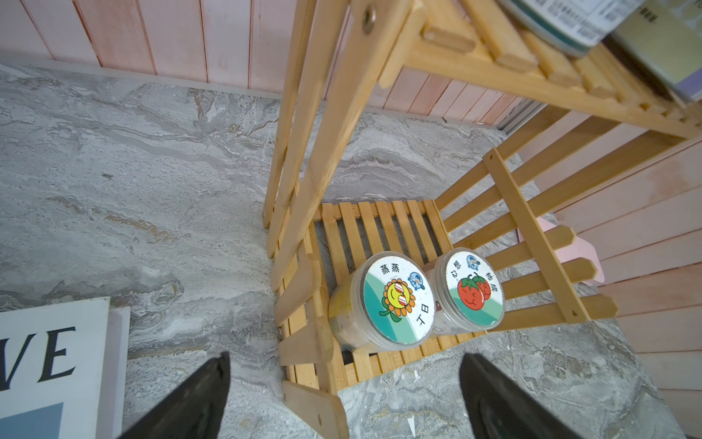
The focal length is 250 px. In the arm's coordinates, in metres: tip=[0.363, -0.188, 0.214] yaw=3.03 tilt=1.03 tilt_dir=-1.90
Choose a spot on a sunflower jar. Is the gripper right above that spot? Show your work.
Sunflower jar: at (397, 298)
Spot straight below the gripper: (316, 366)
Offset right in the picture ~ 0.086 m
Offset up in the picture ~ 0.053 m
Picture right, in the arm's axes = (cos(yaw), sin(yaw)) = (cos(3.03), sin(3.03)) = (-0.994, 0.111)
Picture up, in the arm's axes = (-sin(yaw), cos(yaw)) = (-0.111, -0.994)
Move = offset right * picture right + offset up * picture up = 0.086 * (-0.994, 0.111) + 0.053 * (-0.111, -0.994) = (-0.091, -0.043) m
Target = tip + move = (0.363, -0.188) + (-0.091, -0.043) = (0.272, -0.231) m
Distance to move = sqrt((-0.091)**2 + (-0.043)**2) = 0.101 m
Lined up (within 0.02 m)? 0.101 >= 0.02, so no
